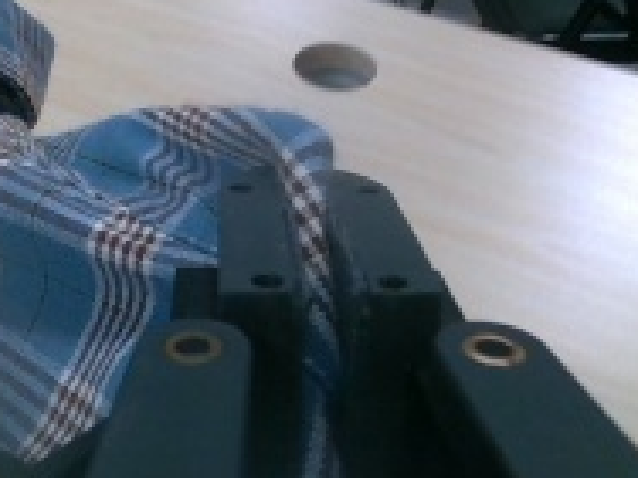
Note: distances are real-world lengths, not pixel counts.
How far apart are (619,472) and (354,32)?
433mm

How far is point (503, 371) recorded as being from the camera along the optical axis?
0.232ft

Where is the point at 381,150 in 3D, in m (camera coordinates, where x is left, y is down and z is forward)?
(-0.031, -0.046, 0.389)

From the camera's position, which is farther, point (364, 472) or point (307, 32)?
point (307, 32)

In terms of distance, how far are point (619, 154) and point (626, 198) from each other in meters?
0.03

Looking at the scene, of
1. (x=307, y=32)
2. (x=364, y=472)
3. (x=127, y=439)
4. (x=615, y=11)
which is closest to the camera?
(x=127, y=439)

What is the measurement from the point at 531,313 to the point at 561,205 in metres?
0.07

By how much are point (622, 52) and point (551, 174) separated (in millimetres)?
660

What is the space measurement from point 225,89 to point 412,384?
354 mm

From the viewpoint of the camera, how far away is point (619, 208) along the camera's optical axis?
0.38 metres

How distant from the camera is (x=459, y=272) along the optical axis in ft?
1.11

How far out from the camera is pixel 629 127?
0.42 metres

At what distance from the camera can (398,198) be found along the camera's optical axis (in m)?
0.37

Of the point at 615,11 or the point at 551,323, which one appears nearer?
the point at 551,323

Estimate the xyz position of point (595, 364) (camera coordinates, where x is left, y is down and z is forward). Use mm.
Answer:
(-109, 49, 312)

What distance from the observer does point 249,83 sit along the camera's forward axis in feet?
1.37

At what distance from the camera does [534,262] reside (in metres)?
0.35

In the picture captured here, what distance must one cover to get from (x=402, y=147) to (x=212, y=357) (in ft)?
1.09

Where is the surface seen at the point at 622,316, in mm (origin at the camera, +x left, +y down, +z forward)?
(-126, 32, 330)

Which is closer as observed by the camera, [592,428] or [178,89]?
[592,428]

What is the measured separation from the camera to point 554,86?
44.3 cm

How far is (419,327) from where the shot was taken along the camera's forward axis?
8.0 centimetres

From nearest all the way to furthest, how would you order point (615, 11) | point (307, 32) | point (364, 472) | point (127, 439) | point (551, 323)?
point (127, 439) < point (364, 472) < point (551, 323) < point (307, 32) < point (615, 11)
